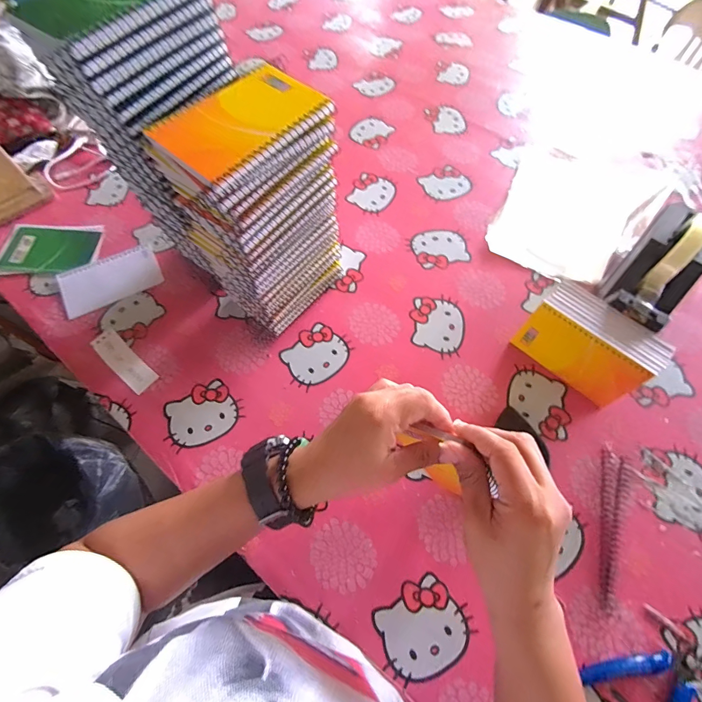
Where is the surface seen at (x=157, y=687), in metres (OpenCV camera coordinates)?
(-0.096, 0.168, 0.180)

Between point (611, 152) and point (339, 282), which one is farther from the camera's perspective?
point (611, 152)

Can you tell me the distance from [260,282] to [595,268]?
0.46m

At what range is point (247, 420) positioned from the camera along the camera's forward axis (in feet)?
1.42

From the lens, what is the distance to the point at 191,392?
44.4 cm

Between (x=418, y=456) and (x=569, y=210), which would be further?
(x=569, y=210)

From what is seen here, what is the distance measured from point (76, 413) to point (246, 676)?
4.797ft

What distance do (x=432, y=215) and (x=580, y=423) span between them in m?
0.36

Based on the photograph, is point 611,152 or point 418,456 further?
point 611,152

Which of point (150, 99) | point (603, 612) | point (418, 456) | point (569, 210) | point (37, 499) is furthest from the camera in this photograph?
point (37, 499)

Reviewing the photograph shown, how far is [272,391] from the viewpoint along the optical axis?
446mm

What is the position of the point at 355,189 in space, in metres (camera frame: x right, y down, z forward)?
(0.007, -0.265, 0.594)

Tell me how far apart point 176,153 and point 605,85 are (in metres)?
0.91

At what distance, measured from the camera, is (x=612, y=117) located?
2.303 ft

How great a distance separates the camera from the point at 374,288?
51.1cm

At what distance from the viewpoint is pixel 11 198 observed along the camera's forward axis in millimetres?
563

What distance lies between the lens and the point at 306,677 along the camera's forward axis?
8.86 inches

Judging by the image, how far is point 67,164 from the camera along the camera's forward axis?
603mm

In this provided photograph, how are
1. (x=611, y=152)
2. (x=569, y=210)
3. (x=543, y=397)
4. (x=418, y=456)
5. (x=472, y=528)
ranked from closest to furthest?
(x=472, y=528), (x=418, y=456), (x=543, y=397), (x=569, y=210), (x=611, y=152)

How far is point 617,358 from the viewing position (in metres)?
0.39

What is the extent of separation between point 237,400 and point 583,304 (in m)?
0.42

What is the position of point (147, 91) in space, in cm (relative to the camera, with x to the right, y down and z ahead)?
(-17.3, -22.1, 30.9)

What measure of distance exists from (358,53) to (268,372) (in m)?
0.75
